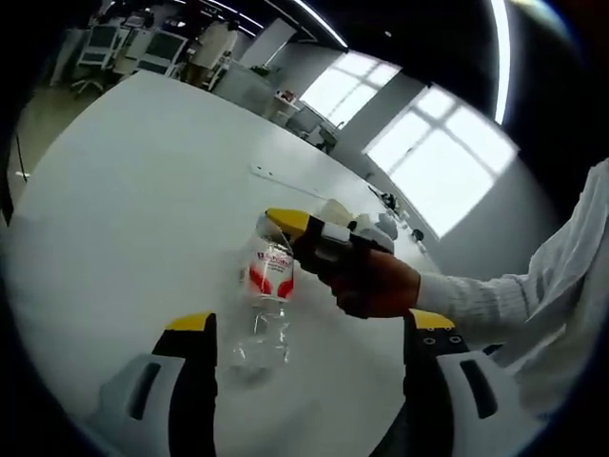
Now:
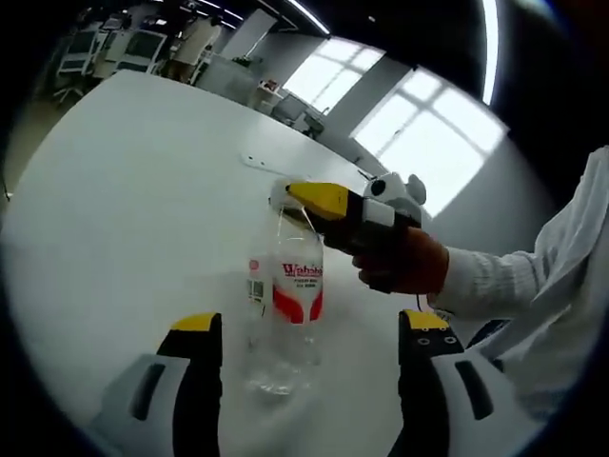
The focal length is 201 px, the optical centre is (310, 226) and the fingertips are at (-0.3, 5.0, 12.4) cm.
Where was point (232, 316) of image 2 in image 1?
[225, 314]
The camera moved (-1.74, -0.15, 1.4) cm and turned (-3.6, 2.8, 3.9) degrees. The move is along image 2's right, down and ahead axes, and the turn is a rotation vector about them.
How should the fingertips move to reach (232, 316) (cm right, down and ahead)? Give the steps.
Match in image 1: (225, 314)
Lens distortion: too large to triangulate
Estimated depth ≈ 17.2 cm
Right of the camera ≈ -7.6 cm
Down from the camera ≈ 8.8 cm
From the fingertips = (right, down, depth) - fingertips = (-7.6, 8.8, 17.2) - (-0.3, 5.0, 12.4) = (-7.3, 3.8, 4.8) cm
Between the fingers? no
